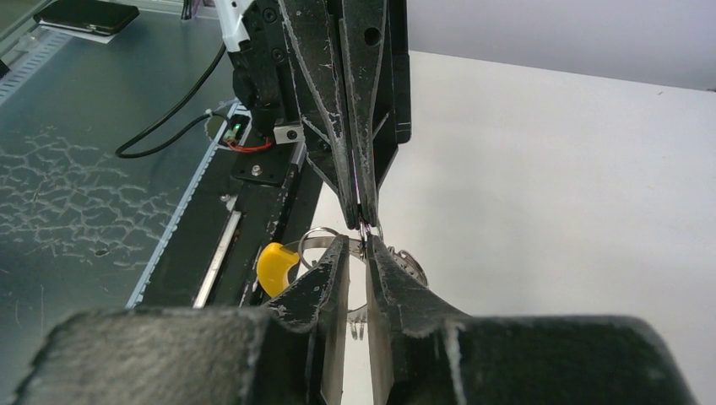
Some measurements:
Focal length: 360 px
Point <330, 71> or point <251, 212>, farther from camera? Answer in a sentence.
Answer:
Checking point <330, 71> against point <251, 212>, the farther from the camera turns out to be point <251, 212>.
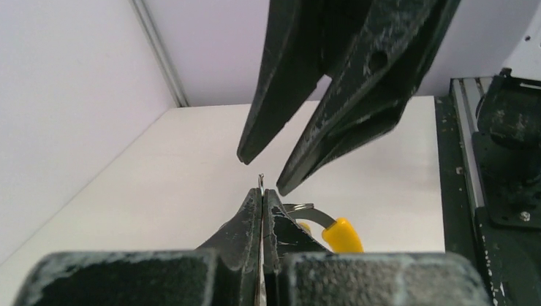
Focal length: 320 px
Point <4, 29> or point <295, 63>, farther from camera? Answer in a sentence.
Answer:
Checking point <4, 29> against point <295, 63>, the farther from the camera turns out to be point <4, 29>.
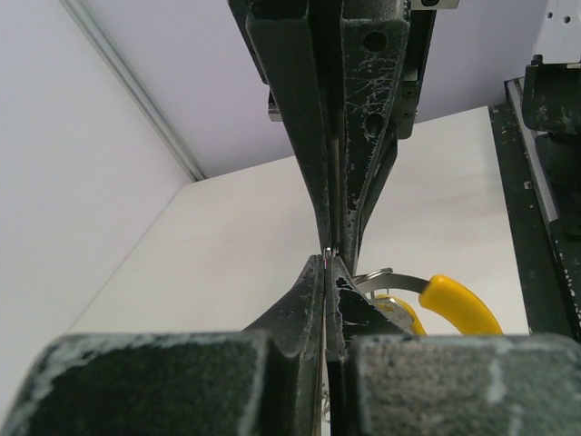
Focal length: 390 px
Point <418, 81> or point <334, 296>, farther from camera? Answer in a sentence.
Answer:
Checking point <418, 81> against point <334, 296>, the farther from the camera turns out to be point <418, 81>.
